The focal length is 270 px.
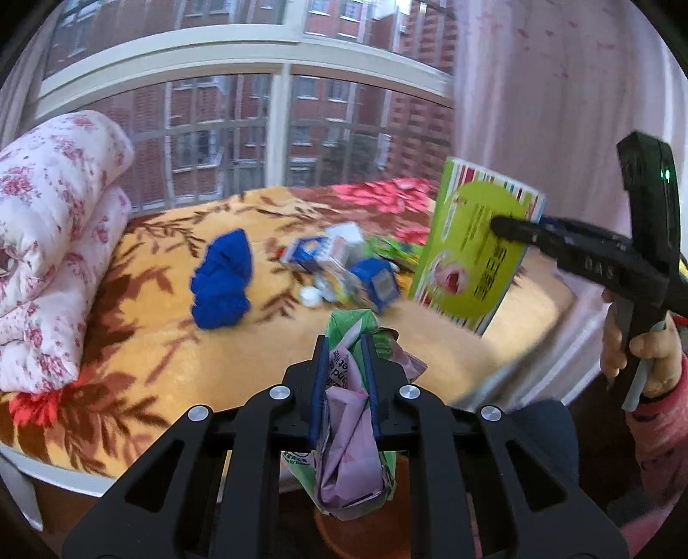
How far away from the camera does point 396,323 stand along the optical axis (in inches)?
14.69

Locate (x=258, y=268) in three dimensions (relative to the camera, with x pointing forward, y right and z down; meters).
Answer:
(0.457, -0.157, -0.019)

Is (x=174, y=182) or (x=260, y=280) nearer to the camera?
(x=260, y=280)

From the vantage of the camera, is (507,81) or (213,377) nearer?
(213,377)

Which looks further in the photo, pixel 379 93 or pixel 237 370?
pixel 379 93

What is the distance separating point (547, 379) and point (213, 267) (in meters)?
0.697

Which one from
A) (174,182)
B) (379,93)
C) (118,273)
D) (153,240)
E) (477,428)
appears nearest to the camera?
(477,428)

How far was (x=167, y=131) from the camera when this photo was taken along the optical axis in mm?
590

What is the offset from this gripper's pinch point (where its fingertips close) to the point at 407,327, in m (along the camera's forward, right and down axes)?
(0.238, 0.089, 0.034)

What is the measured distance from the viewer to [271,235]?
1.839 feet

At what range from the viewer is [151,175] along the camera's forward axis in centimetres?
64.2

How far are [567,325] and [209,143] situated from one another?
108.7cm

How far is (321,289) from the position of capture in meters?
0.412

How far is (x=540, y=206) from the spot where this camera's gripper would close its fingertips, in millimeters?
162

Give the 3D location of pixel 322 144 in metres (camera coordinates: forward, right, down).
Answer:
(0.833, -0.081, -0.467)

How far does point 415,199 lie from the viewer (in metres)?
0.855

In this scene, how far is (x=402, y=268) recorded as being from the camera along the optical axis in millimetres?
509

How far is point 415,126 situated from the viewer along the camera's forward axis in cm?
92.0

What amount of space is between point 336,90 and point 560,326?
3.080 ft

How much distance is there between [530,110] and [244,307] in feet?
2.817

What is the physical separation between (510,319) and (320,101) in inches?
32.66

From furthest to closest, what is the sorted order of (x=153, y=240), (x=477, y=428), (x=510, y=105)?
(x=510, y=105) → (x=153, y=240) → (x=477, y=428)

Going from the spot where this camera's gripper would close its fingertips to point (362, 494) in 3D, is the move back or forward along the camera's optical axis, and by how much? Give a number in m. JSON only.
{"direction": "back", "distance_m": 0.057}

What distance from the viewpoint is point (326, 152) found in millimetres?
852

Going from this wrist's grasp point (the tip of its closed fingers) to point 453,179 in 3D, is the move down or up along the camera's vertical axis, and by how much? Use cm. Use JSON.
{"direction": "up", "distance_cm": 11.1}

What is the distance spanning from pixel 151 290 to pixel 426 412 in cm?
46.7

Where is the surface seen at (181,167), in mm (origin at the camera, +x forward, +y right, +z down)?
(680, -534, -362)
